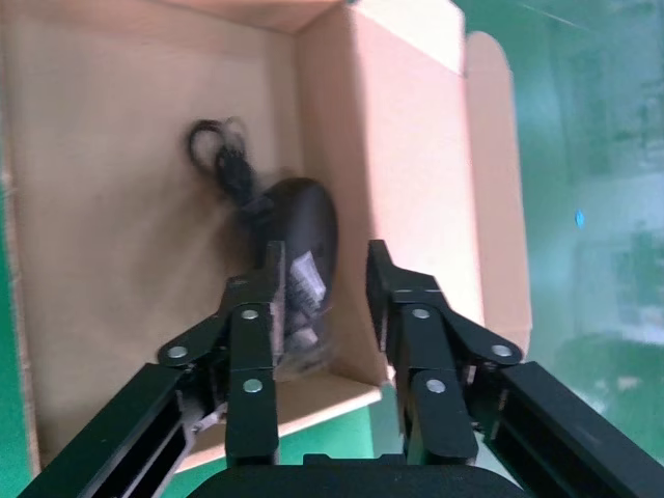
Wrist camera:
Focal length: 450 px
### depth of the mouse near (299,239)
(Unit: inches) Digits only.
9.7

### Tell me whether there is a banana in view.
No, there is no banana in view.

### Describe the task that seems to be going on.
The gripper seems to be picking up a computer mouse from a cardboard box or placing it there.

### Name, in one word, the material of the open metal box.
Cardboard

